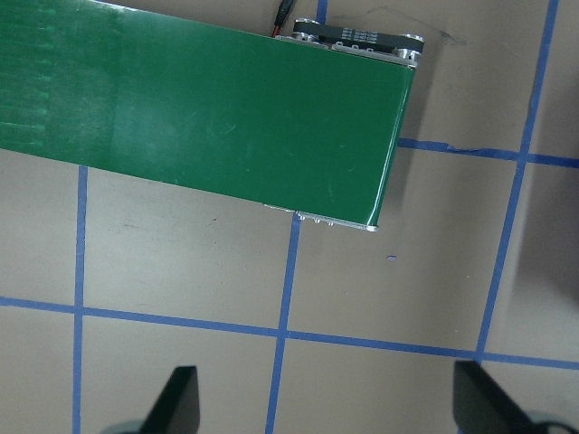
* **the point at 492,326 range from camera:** 509 millimetres
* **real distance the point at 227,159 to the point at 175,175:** 53 millimetres
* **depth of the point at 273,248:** 492 millimetres
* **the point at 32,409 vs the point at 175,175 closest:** The point at 175,175
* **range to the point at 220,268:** 497 millimetres
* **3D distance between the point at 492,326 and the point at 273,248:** 282 millimetres
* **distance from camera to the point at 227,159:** 401 millimetres
